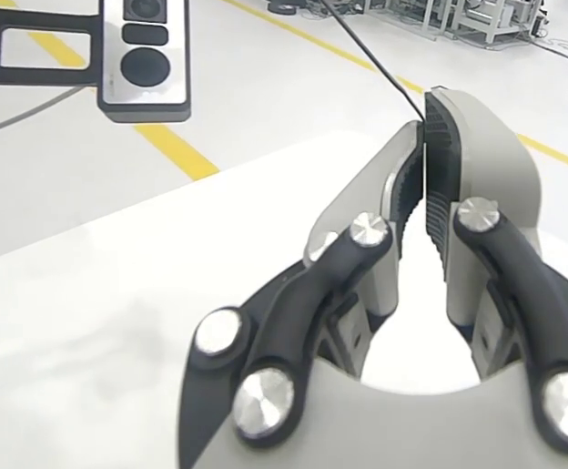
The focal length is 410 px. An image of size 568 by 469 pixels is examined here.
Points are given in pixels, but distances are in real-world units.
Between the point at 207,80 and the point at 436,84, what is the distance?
1439 millimetres

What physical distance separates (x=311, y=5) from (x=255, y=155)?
8.193ft

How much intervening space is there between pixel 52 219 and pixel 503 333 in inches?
62.85

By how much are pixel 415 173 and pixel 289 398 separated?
0.202ft

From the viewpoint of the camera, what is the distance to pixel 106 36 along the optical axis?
19.4cm

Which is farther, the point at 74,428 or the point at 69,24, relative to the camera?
the point at 74,428

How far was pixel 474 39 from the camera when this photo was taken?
11.124ft

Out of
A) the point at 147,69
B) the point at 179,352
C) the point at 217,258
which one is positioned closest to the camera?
the point at 147,69

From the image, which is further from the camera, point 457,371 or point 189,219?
point 189,219

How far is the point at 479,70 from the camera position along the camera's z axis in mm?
2767

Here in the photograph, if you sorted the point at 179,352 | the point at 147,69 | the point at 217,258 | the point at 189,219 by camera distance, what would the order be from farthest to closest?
1. the point at 189,219
2. the point at 217,258
3. the point at 179,352
4. the point at 147,69

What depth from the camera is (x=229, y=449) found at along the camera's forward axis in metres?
0.068

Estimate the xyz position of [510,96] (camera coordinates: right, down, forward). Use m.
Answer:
(1.525, -0.903, 2.424)

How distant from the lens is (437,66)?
2.774 metres

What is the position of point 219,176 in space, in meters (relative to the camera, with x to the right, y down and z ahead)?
(-0.072, -0.073, 0.532)

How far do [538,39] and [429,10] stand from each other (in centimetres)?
144.2

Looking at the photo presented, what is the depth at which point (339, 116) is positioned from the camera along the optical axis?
2.084m

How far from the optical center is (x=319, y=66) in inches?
102.00

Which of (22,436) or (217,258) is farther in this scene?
(217,258)

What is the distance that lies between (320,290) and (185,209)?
424mm

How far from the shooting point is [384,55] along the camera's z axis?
9.317ft

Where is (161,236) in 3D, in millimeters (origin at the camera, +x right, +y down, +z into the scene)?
(-107, -6, 459)

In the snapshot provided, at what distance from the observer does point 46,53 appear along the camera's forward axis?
232.6cm
